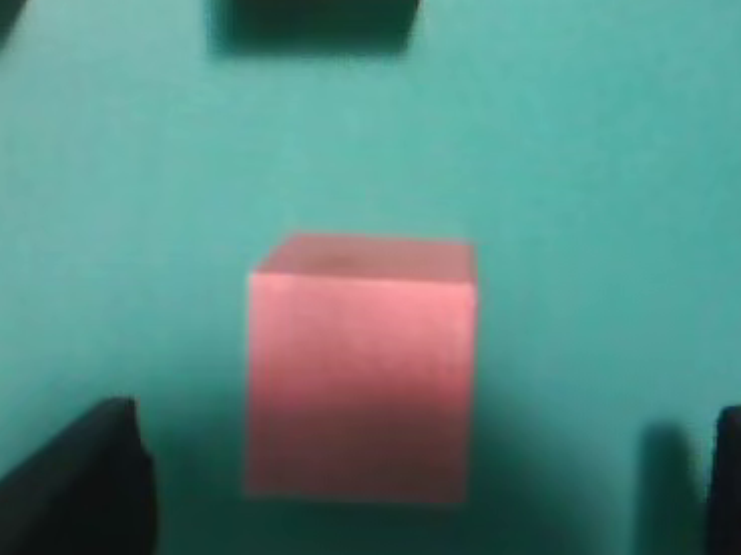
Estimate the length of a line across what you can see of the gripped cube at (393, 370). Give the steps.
Physical size ≈ 2.9 cm
Endpoints: (249, 363), (473, 375)
Size in the image = sqrt((473 - 249)^2 + (375 - 363)^2) = 224 px
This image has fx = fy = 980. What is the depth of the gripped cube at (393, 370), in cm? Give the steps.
Distance = focal length * physical size / size in the image = 980 * 2.9 / 224 = 12.7 cm
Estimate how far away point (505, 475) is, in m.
0.159
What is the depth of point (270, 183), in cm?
15.3
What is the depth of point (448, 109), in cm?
15.0
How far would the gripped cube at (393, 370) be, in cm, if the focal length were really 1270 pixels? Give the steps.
Distance = focal length * physical size / size in the image = 1270 * 2.9 / 224 = 16.4 cm
